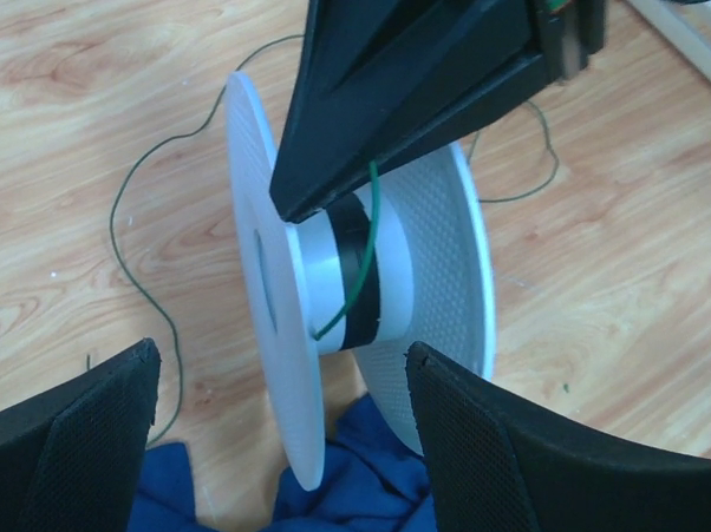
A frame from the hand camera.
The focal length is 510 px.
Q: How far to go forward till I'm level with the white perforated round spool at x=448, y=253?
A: 5.4 centimetres.
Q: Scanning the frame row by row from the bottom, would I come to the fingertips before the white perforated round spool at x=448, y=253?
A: Yes.
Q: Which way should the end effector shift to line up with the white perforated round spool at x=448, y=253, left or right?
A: Right.
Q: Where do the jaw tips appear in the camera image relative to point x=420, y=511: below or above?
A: Above.
